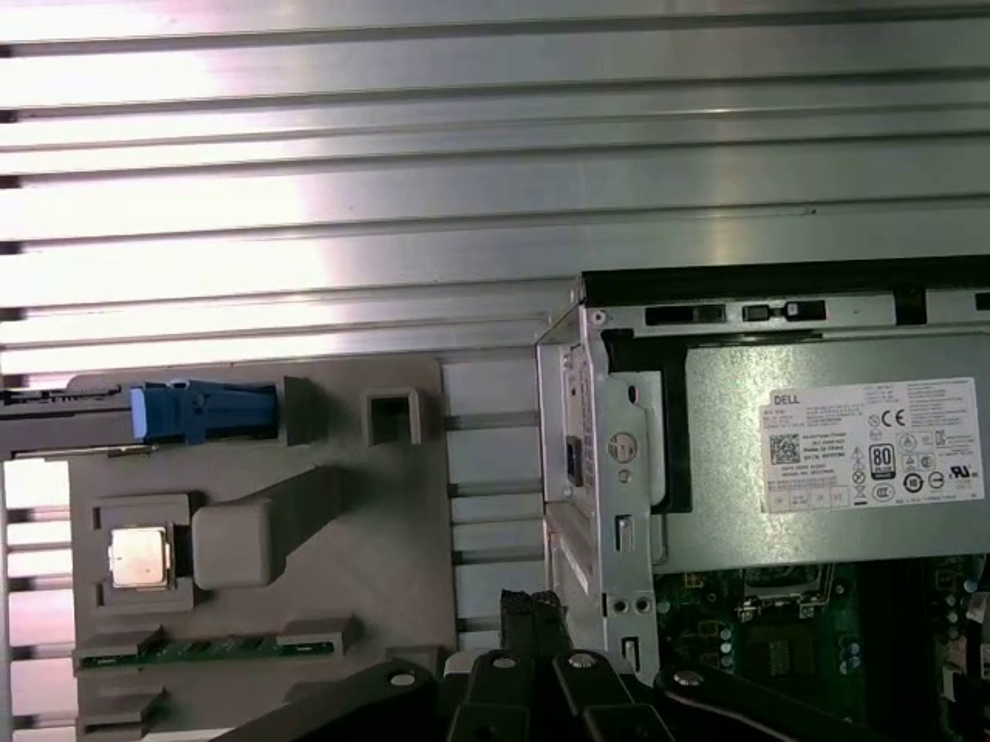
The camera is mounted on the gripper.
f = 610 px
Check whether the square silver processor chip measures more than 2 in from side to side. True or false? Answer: False
